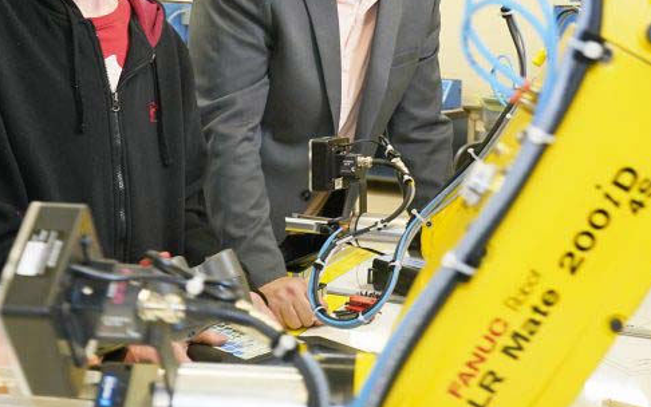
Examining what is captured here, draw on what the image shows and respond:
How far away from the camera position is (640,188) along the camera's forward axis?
736mm

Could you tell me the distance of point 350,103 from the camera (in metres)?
2.50

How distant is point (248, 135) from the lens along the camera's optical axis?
2.22m

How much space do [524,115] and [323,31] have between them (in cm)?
150

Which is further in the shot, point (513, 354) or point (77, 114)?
point (77, 114)

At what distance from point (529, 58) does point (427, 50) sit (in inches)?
33.4

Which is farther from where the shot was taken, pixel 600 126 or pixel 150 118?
pixel 150 118

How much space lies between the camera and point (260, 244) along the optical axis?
7.01 ft

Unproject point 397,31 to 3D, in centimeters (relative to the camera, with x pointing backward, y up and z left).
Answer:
(-251, 50, -21)

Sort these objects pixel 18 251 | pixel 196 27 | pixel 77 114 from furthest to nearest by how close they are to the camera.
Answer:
pixel 196 27
pixel 77 114
pixel 18 251

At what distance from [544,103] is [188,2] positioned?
4.57 metres

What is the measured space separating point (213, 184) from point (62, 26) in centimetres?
68

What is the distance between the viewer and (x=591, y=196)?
0.73 m

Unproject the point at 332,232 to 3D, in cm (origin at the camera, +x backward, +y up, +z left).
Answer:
(-204, -7, -1)

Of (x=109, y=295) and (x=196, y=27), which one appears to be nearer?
(x=109, y=295)

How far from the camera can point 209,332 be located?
1.67 meters

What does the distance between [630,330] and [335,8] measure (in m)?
1.11

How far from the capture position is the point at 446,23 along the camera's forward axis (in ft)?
25.1

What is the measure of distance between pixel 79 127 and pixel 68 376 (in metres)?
0.96

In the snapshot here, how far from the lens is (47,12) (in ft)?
5.19

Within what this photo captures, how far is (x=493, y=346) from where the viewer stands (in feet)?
2.45

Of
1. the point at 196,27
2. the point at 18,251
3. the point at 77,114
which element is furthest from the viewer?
the point at 196,27

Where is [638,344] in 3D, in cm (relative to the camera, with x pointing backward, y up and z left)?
(-211, -33, -73)
